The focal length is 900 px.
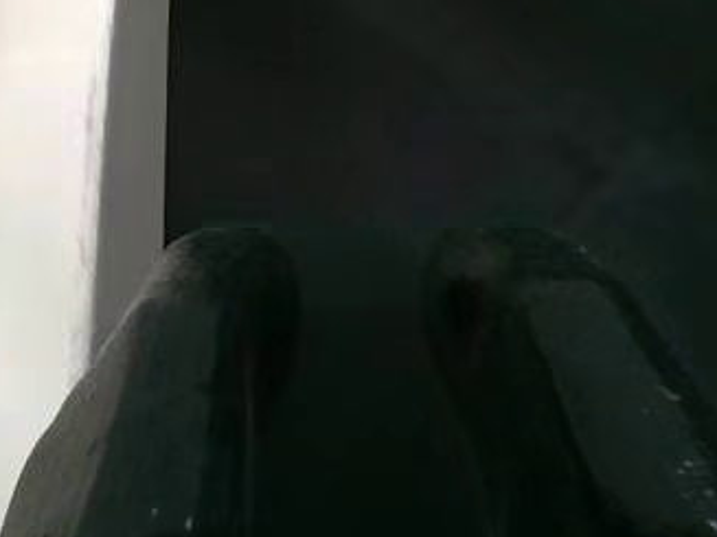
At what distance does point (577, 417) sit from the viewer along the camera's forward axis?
0.212 ft

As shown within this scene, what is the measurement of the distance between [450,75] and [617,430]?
9.2 centimetres

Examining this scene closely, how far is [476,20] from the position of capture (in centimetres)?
14.9

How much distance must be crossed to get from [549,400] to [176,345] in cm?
2.8

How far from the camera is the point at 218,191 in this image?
0.14 meters

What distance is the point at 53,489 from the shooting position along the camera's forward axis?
0.201 feet

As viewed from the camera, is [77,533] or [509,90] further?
[509,90]

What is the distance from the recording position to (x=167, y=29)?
151 millimetres

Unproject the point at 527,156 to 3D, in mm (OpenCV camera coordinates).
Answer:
(26, -18, 137)

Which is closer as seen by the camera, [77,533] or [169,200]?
[77,533]

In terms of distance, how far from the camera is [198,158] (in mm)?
141

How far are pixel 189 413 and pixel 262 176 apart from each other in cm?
7.9

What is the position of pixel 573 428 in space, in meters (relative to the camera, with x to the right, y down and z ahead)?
(0.015, 0.011, 0.064)

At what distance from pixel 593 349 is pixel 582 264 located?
0.55 inches

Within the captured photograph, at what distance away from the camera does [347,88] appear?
0.473 feet

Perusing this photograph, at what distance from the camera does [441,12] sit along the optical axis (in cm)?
15.0

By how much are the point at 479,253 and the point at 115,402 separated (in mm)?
40

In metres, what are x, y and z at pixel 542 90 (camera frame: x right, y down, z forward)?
(0.029, -0.029, 0.142)

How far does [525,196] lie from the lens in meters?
0.14

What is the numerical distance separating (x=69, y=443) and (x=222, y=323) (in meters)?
0.01
